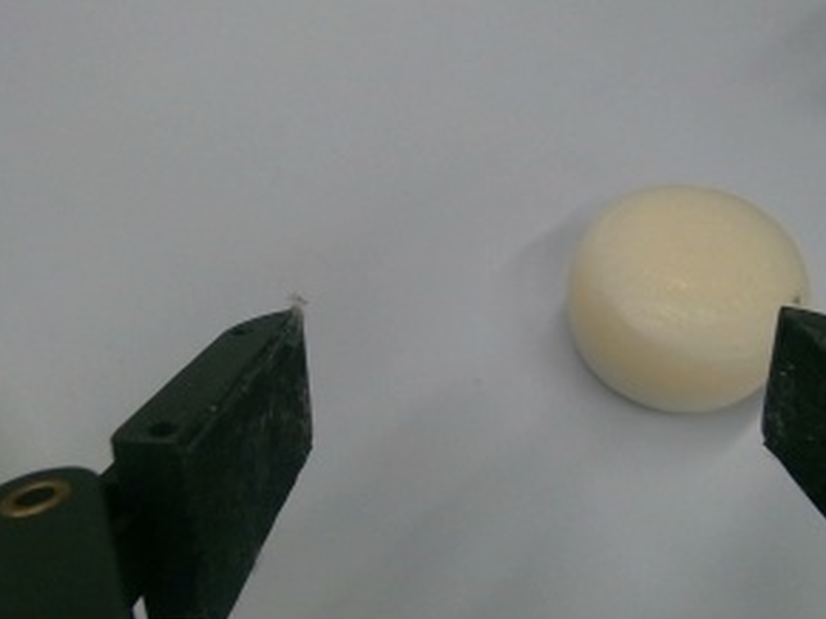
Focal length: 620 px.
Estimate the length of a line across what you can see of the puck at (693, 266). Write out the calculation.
True size ~ 6.9 cm
Edges: (628, 398), (731, 193)
Apparent size = sqrt((731 - 628)**2 + (398 - 193)**2) = 229 px
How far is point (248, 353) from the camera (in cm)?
8.2
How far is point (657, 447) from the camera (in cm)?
17.7
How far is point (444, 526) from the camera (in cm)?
16.3
